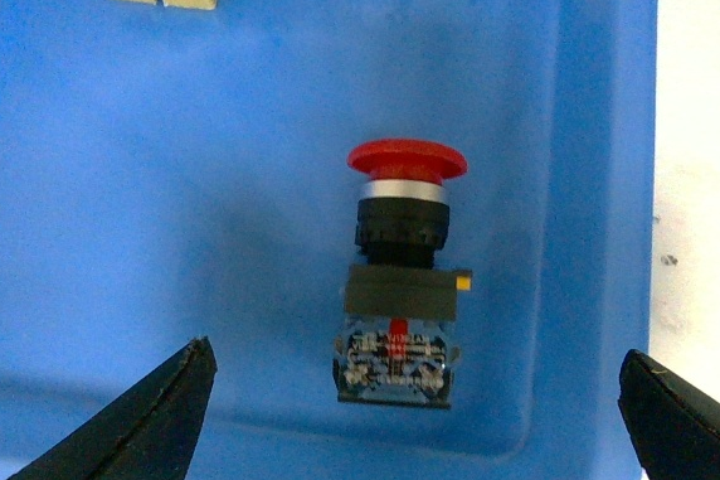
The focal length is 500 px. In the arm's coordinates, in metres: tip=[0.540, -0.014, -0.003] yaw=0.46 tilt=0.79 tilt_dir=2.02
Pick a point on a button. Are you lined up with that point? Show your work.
Button: pixel (402, 284)
Spot straight below the gripper: (389, 354)
Gap right in the image: about 0.004 m
Gap up in the image: about 0.019 m
Image right, in the arm's axes = (cos(yaw), sin(yaw)) = (cos(0.46), sin(0.46)) = (0.896, 0.444)
Image up, in the arm's axes = (-sin(yaw), cos(yaw)) = (-0.444, 0.896)
Move = gap right * image right + gap up * image up = 0.004 * (0.896, 0.444) + 0.019 * (-0.444, 0.896) = (-0.005, 0.019) m
New position = tip + move = (0.540, -0.014) + (-0.005, 0.019) = (0.535, 0.005) m
Distance to move = sqrt((-0.005)^2 + 0.019^2) = 0.01965 m
Lined up (within 0.02 m)? 0.01965 < 0.02, so yes
